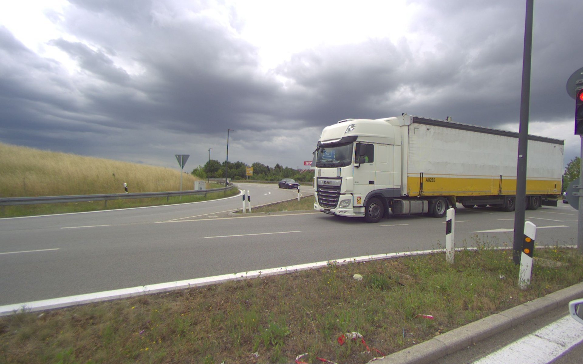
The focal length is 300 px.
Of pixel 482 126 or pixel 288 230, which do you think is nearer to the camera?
pixel 288 230

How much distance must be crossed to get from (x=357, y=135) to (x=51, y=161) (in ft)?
82.3

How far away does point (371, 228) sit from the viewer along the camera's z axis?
30.5 ft

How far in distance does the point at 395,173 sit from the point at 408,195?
2052 mm

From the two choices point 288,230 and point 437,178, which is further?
point 437,178

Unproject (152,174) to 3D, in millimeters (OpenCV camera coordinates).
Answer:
(-12705, -836, 26856)

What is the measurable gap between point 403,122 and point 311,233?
21.3 feet

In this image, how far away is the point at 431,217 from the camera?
1214cm

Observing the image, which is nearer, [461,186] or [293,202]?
[461,186]

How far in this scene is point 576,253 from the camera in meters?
6.01

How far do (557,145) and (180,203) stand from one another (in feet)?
75.7

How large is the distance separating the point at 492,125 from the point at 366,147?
6.60 metres

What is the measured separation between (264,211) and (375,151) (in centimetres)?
550

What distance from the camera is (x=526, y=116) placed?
486cm

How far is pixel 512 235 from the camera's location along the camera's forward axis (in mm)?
5211

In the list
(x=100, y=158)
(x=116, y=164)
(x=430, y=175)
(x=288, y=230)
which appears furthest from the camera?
(x=100, y=158)

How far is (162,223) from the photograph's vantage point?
1013cm

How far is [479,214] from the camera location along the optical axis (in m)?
13.5

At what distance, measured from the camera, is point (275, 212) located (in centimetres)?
1319

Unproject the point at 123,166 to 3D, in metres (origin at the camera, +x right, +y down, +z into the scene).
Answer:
(-15.98, -1.55, 28.10)

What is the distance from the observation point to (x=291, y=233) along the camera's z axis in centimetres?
839

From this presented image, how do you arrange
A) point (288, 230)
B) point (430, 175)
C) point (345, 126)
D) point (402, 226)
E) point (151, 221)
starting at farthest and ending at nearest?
point (430, 175), point (345, 126), point (151, 221), point (402, 226), point (288, 230)

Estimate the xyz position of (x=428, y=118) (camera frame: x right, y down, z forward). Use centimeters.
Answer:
(556, -261, 1234)
